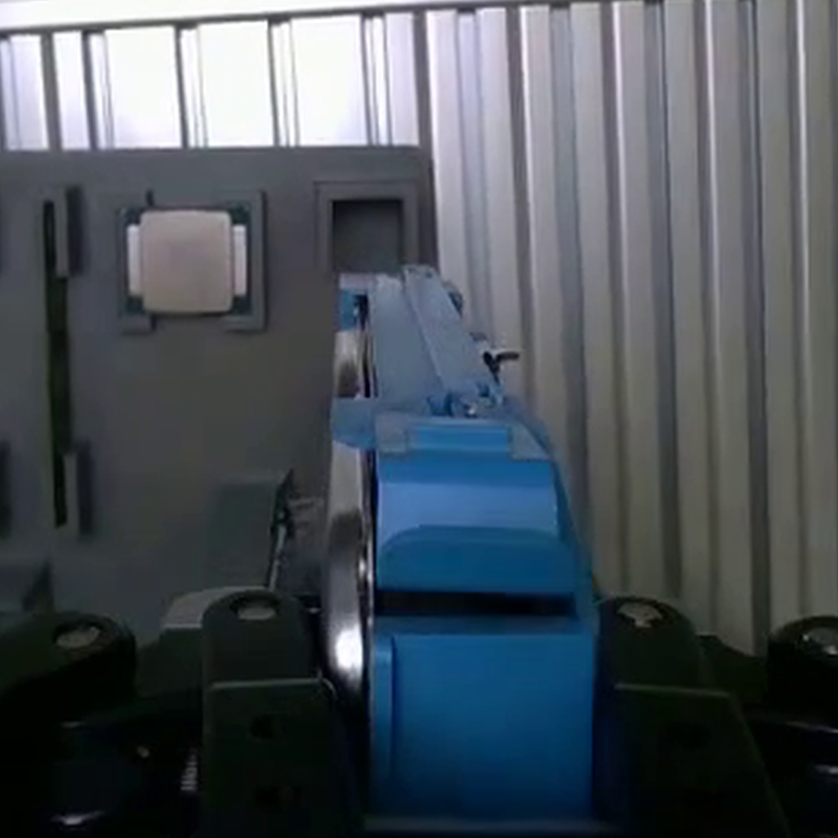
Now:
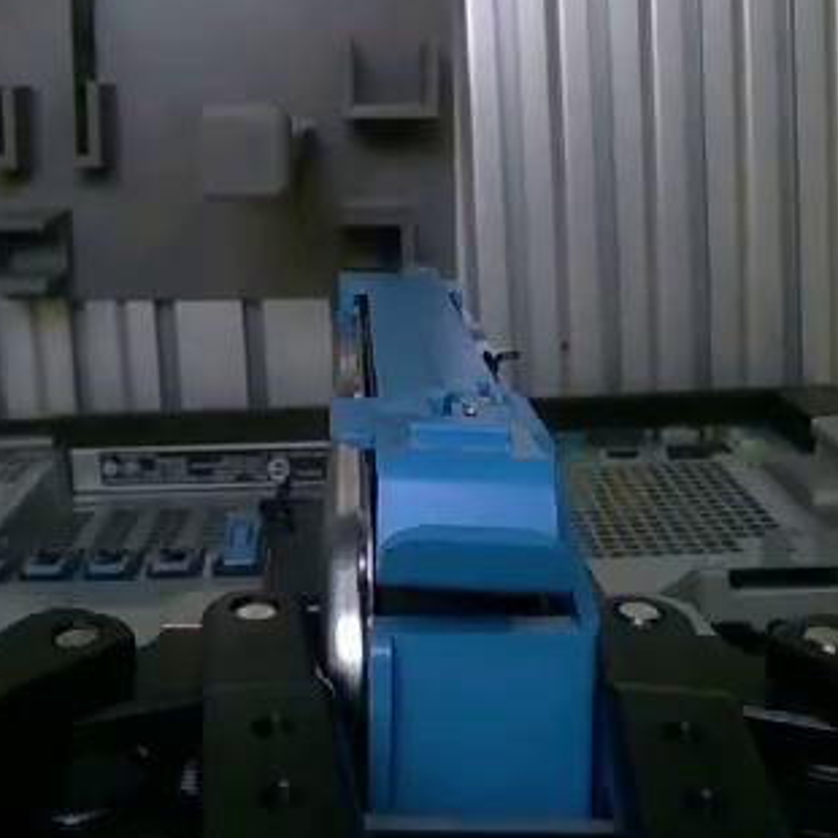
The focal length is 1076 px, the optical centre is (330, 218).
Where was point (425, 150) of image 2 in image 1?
hidden
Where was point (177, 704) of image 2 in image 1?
on the gripper
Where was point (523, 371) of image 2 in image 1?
hidden
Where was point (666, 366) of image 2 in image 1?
hidden
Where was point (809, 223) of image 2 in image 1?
[780, 567]
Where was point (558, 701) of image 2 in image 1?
on the gripper
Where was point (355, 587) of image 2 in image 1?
on the gripper
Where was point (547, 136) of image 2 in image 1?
hidden
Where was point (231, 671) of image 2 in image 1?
on the gripper
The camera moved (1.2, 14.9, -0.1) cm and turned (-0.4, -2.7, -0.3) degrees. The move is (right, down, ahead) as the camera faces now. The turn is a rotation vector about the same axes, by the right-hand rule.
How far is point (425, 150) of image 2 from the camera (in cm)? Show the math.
Same point in image 1: hidden, so can't triangulate
Estimated depth ≈ 45.9 cm
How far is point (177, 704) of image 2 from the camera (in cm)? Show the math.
Same point in image 1: it moves with the camera, so can't triangulate
Estimated depth ≈ 10.2 cm
